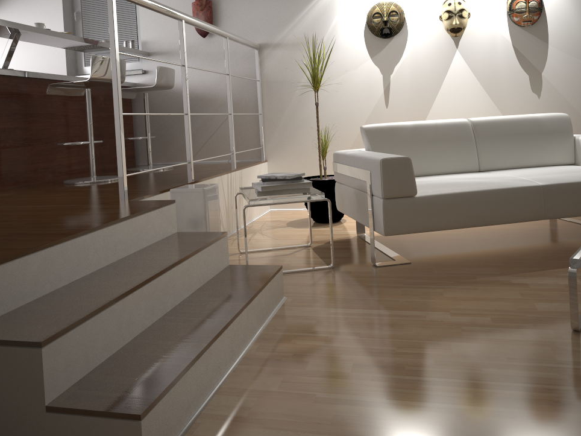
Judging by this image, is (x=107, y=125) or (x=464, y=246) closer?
(x=464, y=246)

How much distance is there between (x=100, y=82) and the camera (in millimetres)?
3517

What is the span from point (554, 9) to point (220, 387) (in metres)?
3.82

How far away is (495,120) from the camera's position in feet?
11.2

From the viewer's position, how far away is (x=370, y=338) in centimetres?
197

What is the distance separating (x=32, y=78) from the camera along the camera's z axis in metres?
3.62

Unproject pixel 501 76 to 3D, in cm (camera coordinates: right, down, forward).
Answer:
(169, -112, 411)

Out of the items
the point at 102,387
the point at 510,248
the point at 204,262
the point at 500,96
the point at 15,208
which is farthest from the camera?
the point at 500,96

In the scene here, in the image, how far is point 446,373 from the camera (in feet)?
5.55

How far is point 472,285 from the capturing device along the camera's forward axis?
2.46 metres

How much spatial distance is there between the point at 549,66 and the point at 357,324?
120 inches

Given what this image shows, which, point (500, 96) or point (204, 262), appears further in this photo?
point (500, 96)

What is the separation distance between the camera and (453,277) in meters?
2.60

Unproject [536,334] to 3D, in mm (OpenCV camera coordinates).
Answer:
(849, 394, 1923)

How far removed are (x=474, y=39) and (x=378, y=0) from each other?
2.78ft

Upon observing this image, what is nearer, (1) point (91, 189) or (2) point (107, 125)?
(1) point (91, 189)

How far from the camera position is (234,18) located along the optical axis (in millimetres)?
4553

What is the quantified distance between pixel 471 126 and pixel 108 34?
143 inches

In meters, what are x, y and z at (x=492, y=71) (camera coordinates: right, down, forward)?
(1.63, -1.17, 4.12)

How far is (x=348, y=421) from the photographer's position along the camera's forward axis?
1476 mm

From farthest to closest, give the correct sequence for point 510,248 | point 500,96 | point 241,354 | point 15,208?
point 500,96 → point 510,248 → point 15,208 → point 241,354

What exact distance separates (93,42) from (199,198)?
7.06ft

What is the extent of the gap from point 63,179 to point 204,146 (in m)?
1.32
